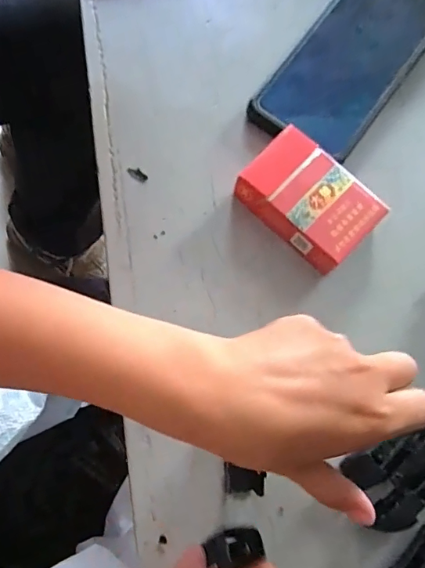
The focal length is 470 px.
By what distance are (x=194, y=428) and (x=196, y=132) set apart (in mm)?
235

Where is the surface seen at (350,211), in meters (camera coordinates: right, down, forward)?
(0.087, -0.044, 0.335)

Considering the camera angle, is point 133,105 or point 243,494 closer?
point 243,494

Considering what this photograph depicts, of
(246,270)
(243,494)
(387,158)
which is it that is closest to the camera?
(243,494)

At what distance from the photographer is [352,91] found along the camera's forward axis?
15.11 inches

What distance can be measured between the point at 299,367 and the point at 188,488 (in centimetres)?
11.3

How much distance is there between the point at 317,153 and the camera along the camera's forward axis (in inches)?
13.56

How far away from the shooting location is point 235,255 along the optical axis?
33.4 centimetres

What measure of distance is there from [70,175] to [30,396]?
38.5 cm

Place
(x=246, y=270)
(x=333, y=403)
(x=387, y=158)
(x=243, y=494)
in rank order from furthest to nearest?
(x=387, y=158)
(x=246, y=270)
(x=243, y=494)
(x=333, y=403)

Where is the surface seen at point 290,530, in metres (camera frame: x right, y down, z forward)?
(0.048, 0.152, 0.282)

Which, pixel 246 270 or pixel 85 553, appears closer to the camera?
pixel 246 270

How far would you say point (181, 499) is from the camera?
27.4 cm

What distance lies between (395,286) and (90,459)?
0.470 meters

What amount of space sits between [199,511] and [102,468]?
398mm

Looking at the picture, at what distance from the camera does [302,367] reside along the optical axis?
0.227m

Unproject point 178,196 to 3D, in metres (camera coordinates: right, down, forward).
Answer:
(-0.026, -0.059, 0.340)

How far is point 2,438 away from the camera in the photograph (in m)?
0.330

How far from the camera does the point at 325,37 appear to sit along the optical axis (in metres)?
0.393

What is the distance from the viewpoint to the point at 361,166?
14.44 inches

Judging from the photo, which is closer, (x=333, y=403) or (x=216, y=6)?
(x=333, y=403)

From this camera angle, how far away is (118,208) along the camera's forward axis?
33.1cm

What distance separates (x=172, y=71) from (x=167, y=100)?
0.025 m
